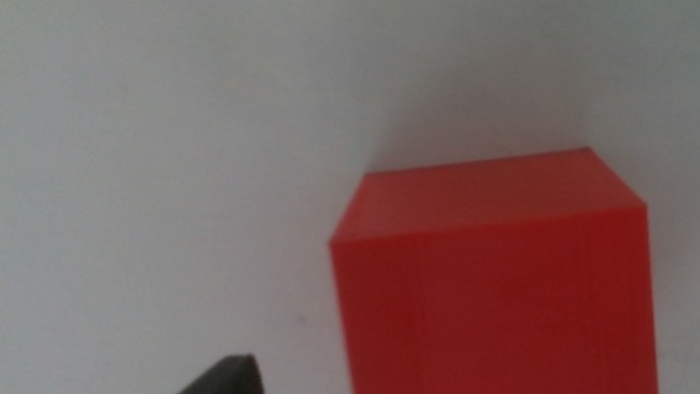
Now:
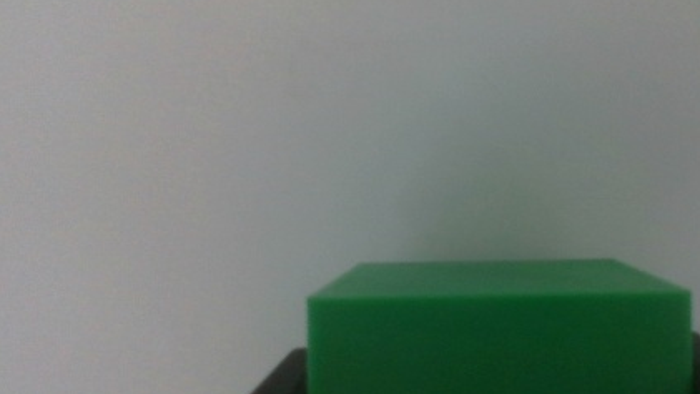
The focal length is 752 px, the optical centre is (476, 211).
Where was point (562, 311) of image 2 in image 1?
moved
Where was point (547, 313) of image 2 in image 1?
moved
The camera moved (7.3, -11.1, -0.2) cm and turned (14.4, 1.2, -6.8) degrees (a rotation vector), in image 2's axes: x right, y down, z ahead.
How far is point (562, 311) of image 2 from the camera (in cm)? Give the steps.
In image 1: it moved, so can't triangulate
Depth by eye ≈ 10.4 cm
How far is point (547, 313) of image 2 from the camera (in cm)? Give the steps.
In image 1: it moved, so can't triangulate
Depth by eye ≈ 10.4 cm
